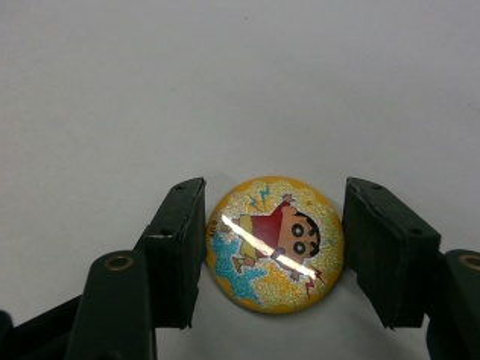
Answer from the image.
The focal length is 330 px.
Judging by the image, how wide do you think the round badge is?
approximately 3.7 centimetres
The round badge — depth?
approximately 9.0 centimetres
